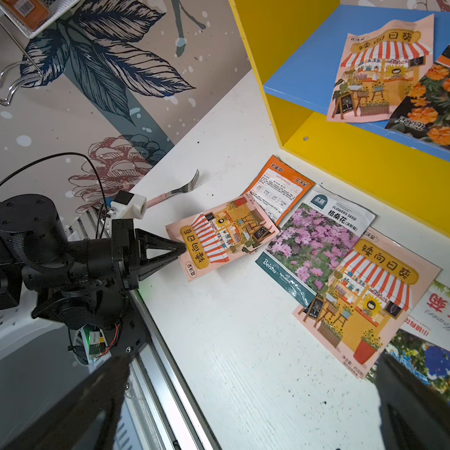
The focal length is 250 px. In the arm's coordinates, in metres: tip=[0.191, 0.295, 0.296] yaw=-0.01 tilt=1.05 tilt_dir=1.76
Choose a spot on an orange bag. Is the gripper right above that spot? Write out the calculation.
Orange bag: pixel (278, 186)
Going straight down, the gripper lands at: (321, 382)
Gap right in the picture: about -0.037 m
Gap up in the picture: about 0.300 m
Picture right, in the arm's axes = (cos(yaw), sin(yaw)) = (cos(-0.01), sin(-0.01)) = (1.000, -0.010)
Picture up, in the arm's axes = (-sin(yaw), cos(yaw)) = (0.010, 1.000)
Move = gap right * picture right + gap up * picture up = -0.037 * (1.000, -0.010) + 0.300 * (0.010, 1.000) = (-0.034, 0.300) m
Goal = tip + move = (0.191, 0.295) + (-0.034, 0.300) = (0.157, 0.595) m
Length of the move = sqrt((-0.034)^2 + 0.300^2) = 0.302 m
Lined up (within 0.02 m)? 0.302 >= 0.02, so no
